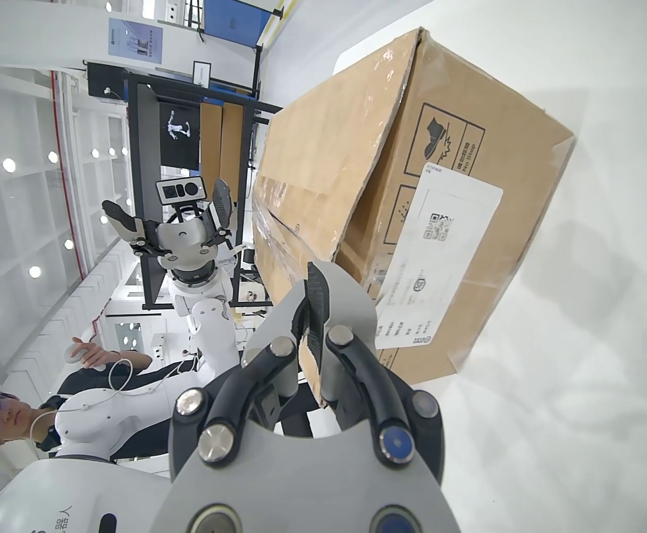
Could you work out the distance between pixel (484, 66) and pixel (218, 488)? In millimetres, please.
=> about 356 mm
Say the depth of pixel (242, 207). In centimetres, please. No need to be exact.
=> about 86 cm
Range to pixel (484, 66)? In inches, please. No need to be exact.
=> about 9 in
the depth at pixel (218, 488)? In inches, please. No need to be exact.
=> about 2 in
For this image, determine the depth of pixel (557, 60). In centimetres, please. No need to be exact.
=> about 16 cm
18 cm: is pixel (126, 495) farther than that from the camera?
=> yes
